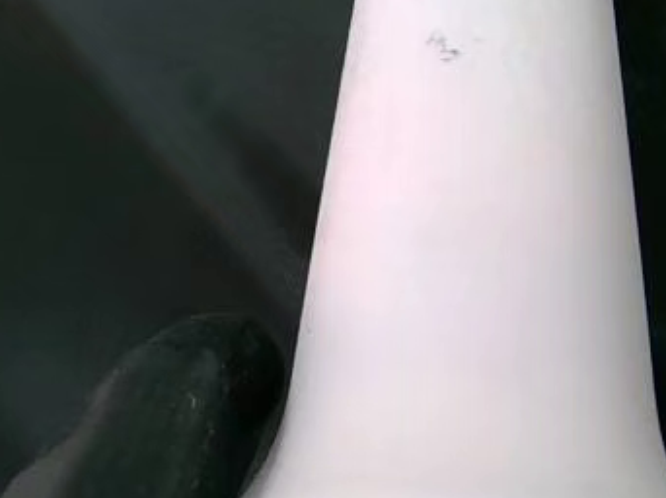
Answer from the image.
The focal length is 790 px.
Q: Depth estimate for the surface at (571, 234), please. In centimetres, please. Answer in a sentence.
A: In camera coordinates, the surface at (571, 234) has a depth of 7.8 centimetres.
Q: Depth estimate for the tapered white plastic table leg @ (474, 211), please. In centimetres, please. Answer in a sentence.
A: In camera coordinates, the tapered white plastic table leg @ (474, 211) has a depth of 7.8 centimetres.
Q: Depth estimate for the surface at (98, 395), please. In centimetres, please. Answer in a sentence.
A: In camera coordinates, the surface at (98, 395) has a depth of 7.3 centimetres.
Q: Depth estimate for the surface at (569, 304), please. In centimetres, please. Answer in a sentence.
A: In camera coordinates, the surface at (569, 304) has a depth of 7.3 centimetres.
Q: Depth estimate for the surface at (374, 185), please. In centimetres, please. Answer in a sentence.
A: In camera coordinates, the surface at (374, 185) has a depth of 8.5 centimetres.
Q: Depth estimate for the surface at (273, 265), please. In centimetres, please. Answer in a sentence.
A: In camera coordinates, the surface at (273, 265) has a depth of 12.4 centimetres.
